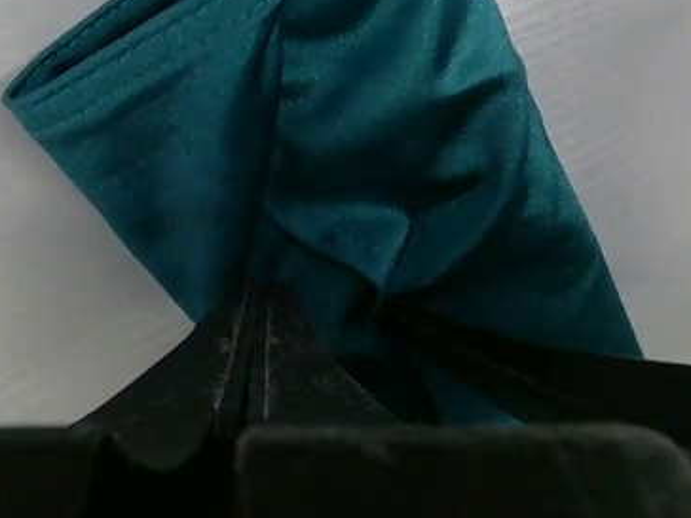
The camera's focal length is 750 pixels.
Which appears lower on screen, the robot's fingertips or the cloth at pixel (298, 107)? The robot's fingertips
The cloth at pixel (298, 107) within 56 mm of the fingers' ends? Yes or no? Yes
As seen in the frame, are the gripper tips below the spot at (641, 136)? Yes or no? Yes
